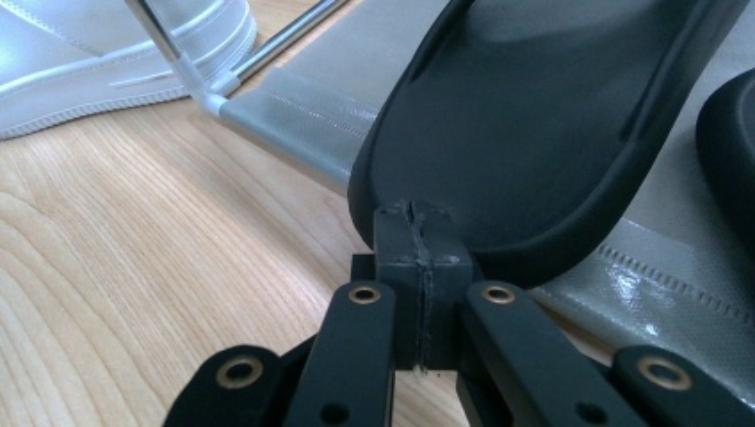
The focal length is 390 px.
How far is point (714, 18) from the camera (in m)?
0.117
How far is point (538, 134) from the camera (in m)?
0.124
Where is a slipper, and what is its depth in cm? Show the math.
Location: (533, 105)
Opposite edges: (422, 43), (645, 174)
Apparent size = √((645 - 422)² + (174 - 43)²) = 259 px
Actual size ≈ 9.3 cm
Depth = focal length · actual size / apparent size = 390 · 9.3 / 259 = 14.0 cm
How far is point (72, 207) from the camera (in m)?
0.206
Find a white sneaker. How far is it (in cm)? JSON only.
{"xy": [84, 66], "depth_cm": 21.9}
